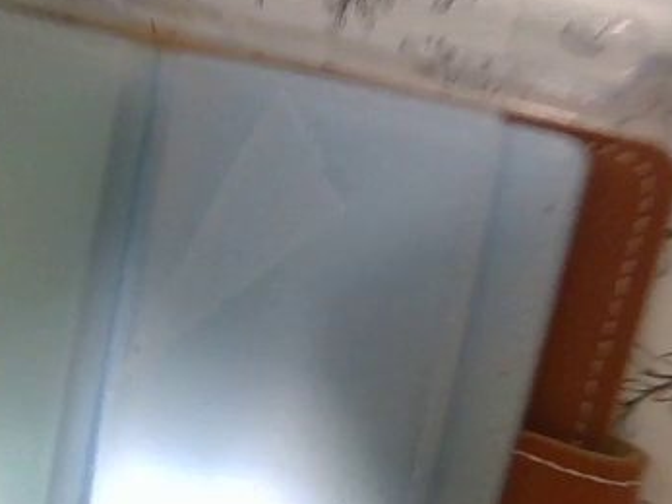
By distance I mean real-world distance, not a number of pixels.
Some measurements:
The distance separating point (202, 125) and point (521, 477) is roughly 6.9cm.
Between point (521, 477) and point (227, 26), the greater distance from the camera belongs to point (227, 26).
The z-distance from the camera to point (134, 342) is 12.4cm.
